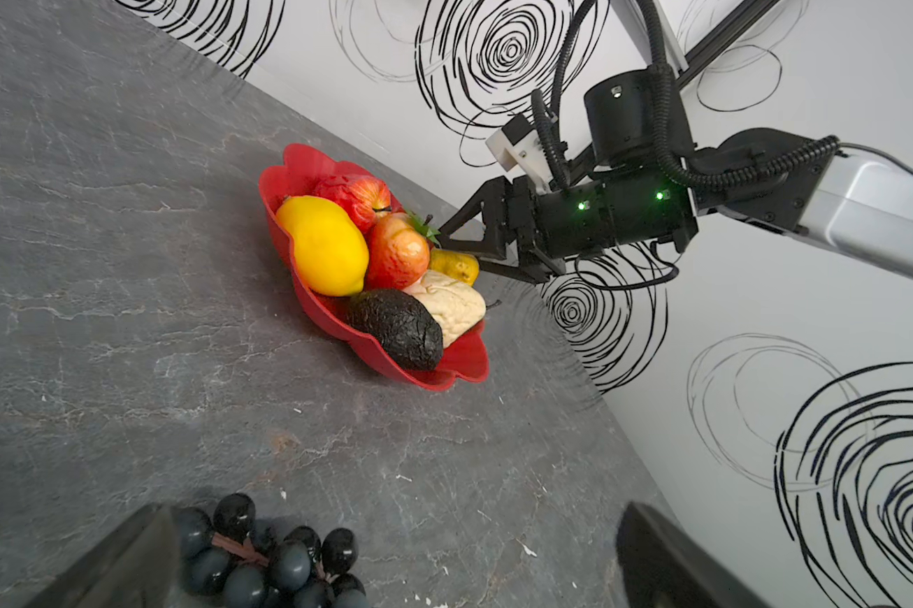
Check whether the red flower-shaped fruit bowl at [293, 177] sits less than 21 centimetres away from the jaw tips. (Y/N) N
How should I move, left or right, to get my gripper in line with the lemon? left
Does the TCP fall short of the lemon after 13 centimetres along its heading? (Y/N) Y
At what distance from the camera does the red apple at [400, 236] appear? ~38.0 centimetres
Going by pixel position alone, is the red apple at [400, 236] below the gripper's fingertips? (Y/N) N
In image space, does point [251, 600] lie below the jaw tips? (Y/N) Y
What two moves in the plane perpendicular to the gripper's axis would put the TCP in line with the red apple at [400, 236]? right: 0.6 centimetres, down: 6.9 centimetres
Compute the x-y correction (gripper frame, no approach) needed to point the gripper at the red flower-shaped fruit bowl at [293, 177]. left: 8.6 centimetres, down: 3.7 centimetres
